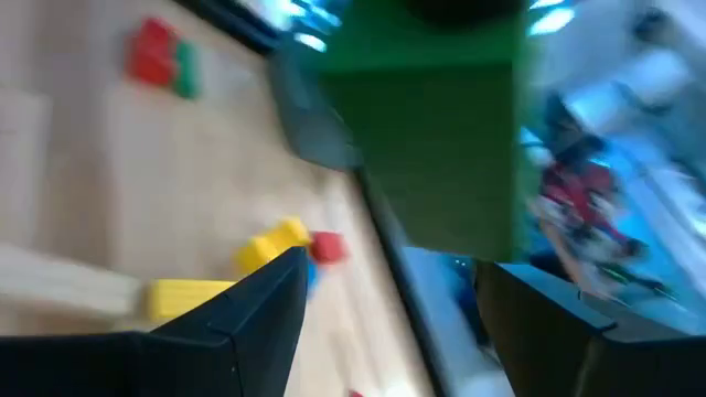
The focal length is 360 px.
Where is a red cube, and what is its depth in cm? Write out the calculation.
Pixel: (327, 242)
Edge pixels: (327, 232), (327, 263)
Span in pixels = 263 - 232 = 31 px
Actual span ≈ 3.3 cm
Distance from the camera = focal length * actual span / span in pixels = 360 * 3.3 / 31 = 38.3 cm
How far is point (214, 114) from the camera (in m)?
0.373
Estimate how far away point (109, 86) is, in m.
0.288
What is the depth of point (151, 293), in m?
0.219
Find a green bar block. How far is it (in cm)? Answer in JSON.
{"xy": [184, 84], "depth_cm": 34.0}
